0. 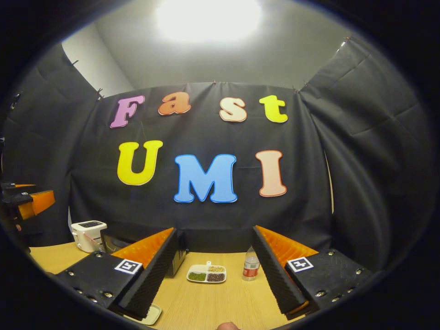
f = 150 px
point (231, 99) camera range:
1.105 metres.
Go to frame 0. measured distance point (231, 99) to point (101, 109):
1.319 metres.
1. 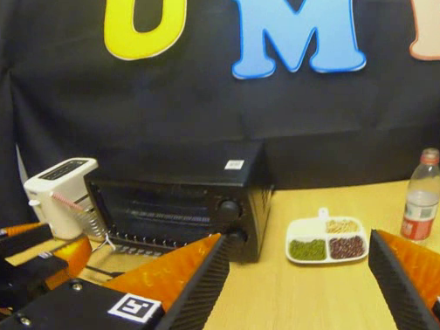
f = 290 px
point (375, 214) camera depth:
0.570 metres.
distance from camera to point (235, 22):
0.704 metres.
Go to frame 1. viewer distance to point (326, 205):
0.659 metres.
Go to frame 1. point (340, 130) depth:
0.729 metres.
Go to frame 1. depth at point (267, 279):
0.442 metres.
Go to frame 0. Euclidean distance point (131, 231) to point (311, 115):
1.672 metres.
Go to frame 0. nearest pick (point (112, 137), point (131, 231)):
Point (131, 231).
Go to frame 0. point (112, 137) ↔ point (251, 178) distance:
1.144 metres.
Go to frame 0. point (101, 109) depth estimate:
1.044 metres.
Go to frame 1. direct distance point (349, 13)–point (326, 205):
0.609 metres.
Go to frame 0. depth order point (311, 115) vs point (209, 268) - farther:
Point (311, 115).
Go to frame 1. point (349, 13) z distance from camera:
0.607 metres.
